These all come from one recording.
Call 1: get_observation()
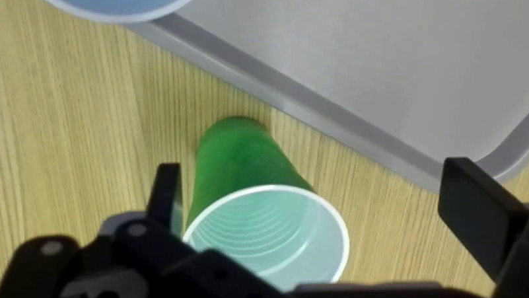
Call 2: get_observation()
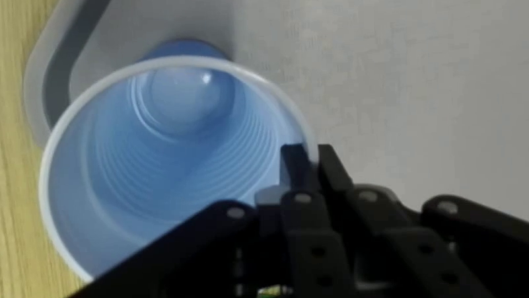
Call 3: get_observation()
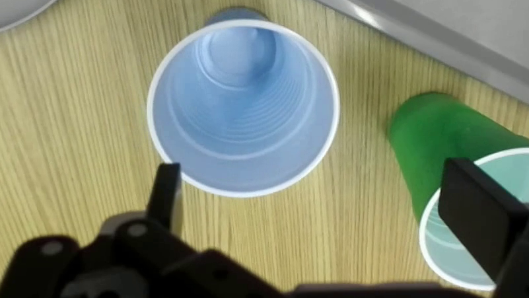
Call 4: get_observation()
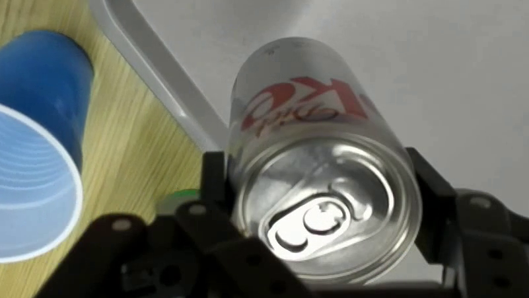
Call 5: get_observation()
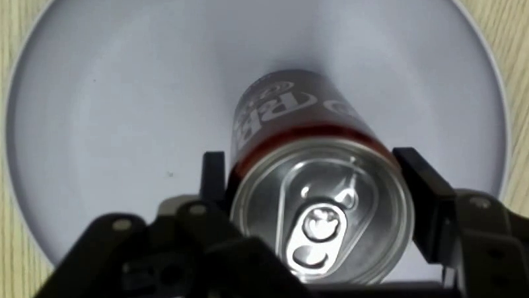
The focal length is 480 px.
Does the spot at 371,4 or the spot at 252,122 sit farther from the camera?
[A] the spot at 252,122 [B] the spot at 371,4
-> [B] the spot at 371,4
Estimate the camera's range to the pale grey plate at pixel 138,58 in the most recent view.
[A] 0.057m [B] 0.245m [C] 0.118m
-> [B] 0.245m
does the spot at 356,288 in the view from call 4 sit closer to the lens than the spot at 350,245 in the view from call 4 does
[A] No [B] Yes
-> [B] Yes
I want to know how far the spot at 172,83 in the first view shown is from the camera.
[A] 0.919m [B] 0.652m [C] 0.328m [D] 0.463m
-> [C] 0.328m
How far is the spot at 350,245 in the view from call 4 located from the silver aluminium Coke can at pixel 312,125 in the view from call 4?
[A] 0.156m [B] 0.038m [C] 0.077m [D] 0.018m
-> [B] 0.038m
